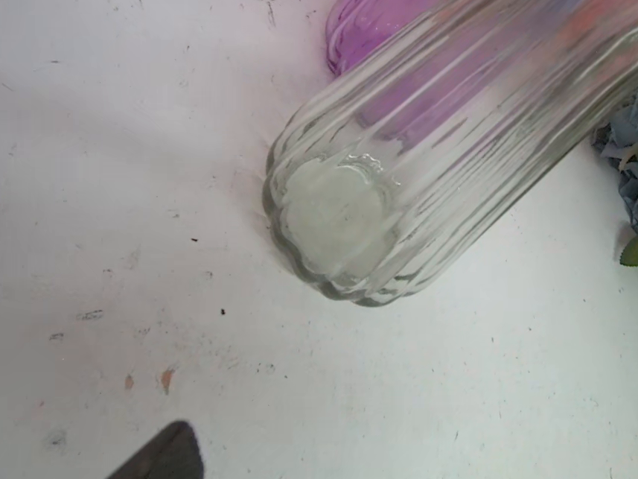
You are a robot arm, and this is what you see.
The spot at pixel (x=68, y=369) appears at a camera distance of 20.6 centimetres.
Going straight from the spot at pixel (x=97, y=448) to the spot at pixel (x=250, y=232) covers 9.4 centimetres.
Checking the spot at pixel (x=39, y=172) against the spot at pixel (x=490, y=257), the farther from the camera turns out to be the spot at pixel (x=490, y=257).
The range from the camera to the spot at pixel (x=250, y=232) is 25.1 centimetres.
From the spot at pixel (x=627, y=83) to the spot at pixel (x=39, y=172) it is 22.2 centimetres.
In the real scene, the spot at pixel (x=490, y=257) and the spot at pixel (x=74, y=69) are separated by 24.3 centimetres, point to point.
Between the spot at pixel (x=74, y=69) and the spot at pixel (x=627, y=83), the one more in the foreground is the spot at pixel (x=627, y=83).
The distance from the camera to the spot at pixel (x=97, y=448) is 20.2 centimetres.
